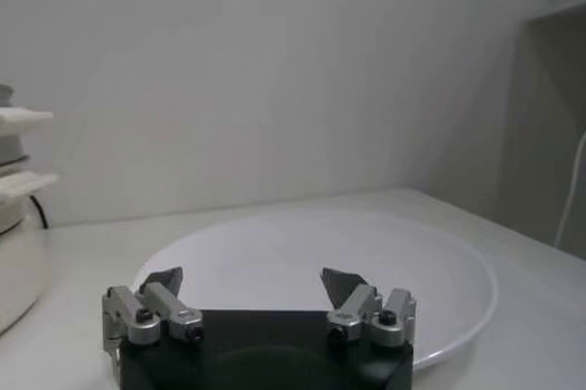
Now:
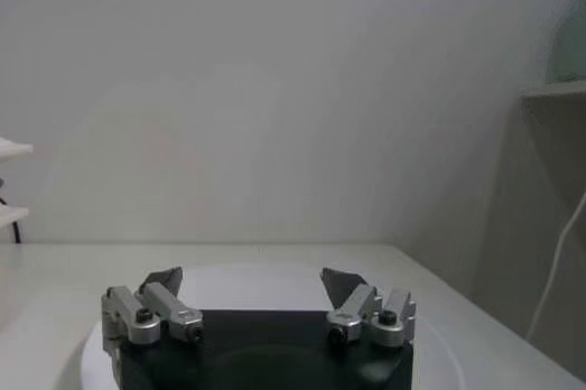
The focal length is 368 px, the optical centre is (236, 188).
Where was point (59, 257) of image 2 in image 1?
[87, 235]
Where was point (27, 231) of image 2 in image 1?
[53, 215]
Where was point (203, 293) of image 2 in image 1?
[232, 243]
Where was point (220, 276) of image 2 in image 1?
[246, 227]
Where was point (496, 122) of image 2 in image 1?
[503, 51]
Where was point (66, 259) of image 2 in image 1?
[94, 236]
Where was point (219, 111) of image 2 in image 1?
[223, 74]
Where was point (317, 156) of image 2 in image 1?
[325, 107]
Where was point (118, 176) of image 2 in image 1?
[132, 152]
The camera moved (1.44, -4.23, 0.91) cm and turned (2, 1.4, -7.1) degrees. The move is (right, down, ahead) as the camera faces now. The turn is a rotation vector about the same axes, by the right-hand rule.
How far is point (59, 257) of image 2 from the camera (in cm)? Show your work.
Match in image 1: (87, 235)
Lens distortion: small
Corrected for the turn = (87, 235) rotated by (-2, -1.4, 7.1) degrees = (70, 229)
Parallax in y = 229 − 257 = -28 px
Pixels from centre = 229 − 188 = 41 px
Depth = (focal length × move down − pixels from centre × move ahead) / parallax = (368 × (-4.23) − 41 × 0.91) / (-28) = (-1556.64 − 37.31) / (-28) = -1593.95 / (-28) = 56.9 cm
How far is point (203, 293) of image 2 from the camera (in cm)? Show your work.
Match in image 1: (232, 243)
Lens distortion: small
Corrected for the turn = (232, 243) rotated by (-2, -1.4, 7.1) degrees = (215, 255)
Parallax in y = 255 − 293 = -38 px
Pixels from centre = 255 − 188 = 67 px
Depth = (focal length × move down − pixels from centre × move ahead) / parallax = (368 × (-4.23) − 67 × 0.91) / (-38) = (-1556.64 − 60.97) / (-38) = -1617.61 / (-38) = 42.6 cm
